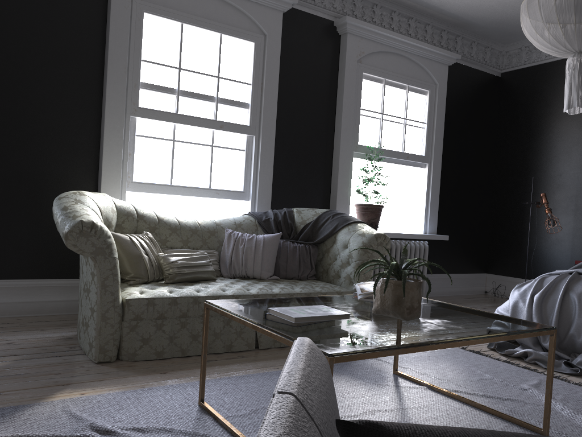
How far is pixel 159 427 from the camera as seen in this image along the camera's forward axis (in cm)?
235

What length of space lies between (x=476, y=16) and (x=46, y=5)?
210 inches

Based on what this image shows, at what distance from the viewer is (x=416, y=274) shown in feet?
8.14

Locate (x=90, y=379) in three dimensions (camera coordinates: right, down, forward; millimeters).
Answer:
(-1188, 893, 2980)

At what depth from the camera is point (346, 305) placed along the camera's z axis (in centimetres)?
280

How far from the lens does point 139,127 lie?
495cm

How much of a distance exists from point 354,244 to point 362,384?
1616 mm

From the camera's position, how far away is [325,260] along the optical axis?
484 centimetres

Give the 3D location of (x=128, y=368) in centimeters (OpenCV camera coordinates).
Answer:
(-104, 90, 323)

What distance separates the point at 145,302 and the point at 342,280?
1.86 meters

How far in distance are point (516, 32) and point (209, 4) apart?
464 centimetres

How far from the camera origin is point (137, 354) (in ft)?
11.2

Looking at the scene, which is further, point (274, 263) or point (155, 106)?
point (155, 106)

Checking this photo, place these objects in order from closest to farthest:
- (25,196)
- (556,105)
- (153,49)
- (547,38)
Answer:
(547,38) → (25,196) → (153,49) → (556,105)

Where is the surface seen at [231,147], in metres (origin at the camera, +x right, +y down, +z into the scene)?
(-0.65, -0.88, 5.50)

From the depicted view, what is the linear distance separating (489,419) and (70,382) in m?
2.37

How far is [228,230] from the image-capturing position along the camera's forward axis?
4722 millimetres

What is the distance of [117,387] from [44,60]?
3.14 meters

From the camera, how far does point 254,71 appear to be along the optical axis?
552 cm

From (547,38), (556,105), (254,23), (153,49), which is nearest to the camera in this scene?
(547,38)

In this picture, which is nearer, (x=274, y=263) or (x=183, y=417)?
(x=183, y=417)

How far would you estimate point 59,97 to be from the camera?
458 cm
